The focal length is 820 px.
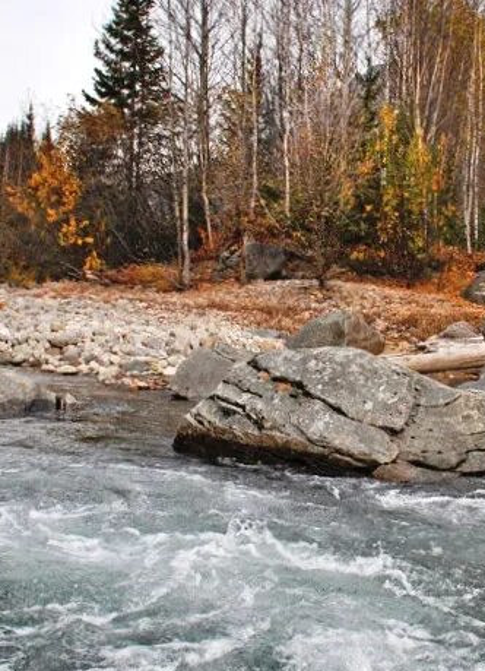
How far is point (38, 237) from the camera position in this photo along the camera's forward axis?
98.6 ft

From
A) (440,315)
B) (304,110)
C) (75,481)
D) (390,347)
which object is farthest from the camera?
(304,110)

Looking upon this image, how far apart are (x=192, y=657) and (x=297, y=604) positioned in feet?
2.95

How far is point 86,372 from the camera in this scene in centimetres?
1404

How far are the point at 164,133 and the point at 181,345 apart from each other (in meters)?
17.6

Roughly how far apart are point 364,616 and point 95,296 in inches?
794

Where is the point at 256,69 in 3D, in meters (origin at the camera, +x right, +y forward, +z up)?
(0.60, 31.89, 9.71)

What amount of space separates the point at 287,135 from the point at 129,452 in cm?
2053

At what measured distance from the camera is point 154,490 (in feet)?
23.3

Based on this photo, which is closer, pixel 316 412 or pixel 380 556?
pixel 380 556

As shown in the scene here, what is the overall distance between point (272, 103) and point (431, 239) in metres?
11.7

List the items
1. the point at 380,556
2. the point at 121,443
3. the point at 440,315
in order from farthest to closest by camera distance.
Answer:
the point at 440,315
the point at 121,443
the point at 380,556

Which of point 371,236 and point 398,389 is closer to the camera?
point 398,389

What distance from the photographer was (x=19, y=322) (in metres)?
17.7

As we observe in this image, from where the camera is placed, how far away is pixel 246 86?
32.1 metres

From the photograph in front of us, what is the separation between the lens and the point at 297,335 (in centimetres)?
1347

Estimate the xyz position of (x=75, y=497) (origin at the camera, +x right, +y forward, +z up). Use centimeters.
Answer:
(-138, 682, -135)

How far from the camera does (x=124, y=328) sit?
17.2 meters

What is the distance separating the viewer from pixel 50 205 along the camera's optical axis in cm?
3013

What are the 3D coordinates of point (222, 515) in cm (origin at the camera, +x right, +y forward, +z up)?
(-16, 635, -141)

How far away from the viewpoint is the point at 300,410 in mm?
8242

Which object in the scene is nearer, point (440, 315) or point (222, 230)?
point (440, 315)

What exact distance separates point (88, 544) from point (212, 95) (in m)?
26.5
